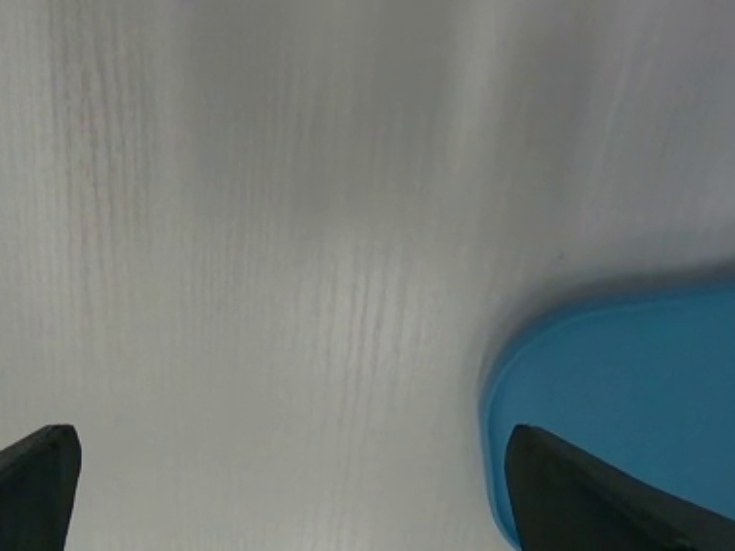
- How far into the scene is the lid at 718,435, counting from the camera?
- Approx. 245mm.
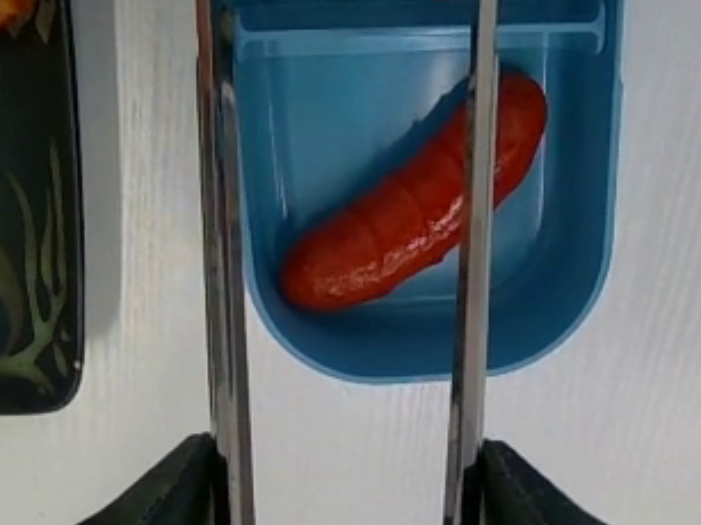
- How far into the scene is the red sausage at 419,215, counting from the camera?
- Approx. 257mm.
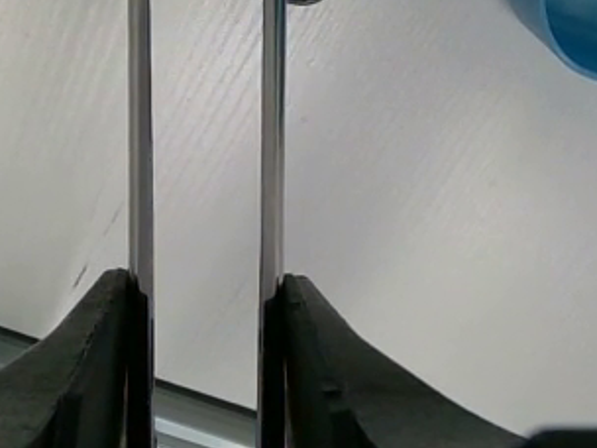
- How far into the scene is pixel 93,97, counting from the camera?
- Approx. 297mm.
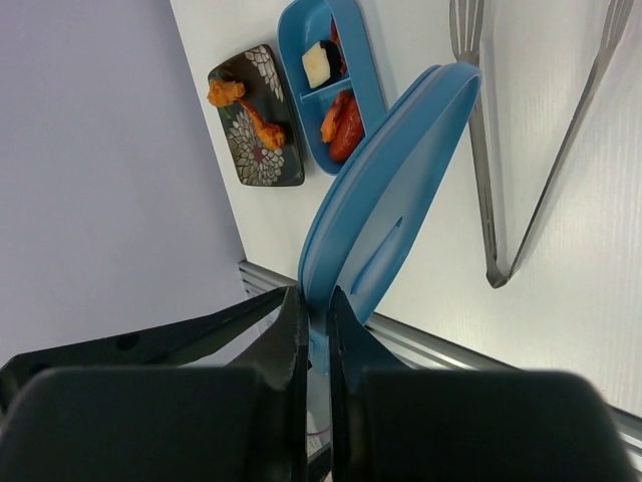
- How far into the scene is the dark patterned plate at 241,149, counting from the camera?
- Approx. 663mm.
